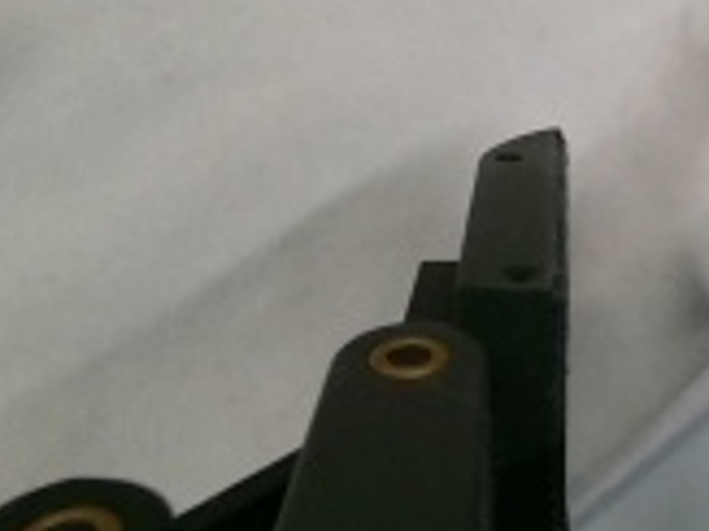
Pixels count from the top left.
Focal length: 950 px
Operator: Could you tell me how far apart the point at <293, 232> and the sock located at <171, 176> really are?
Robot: I'd say 1.6 cm.
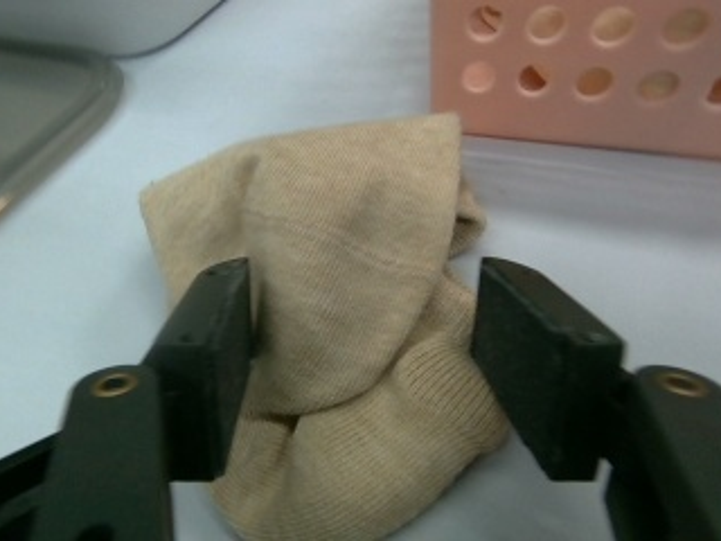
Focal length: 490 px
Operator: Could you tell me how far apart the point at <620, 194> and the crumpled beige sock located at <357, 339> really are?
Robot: I'd say 9.0 cm.
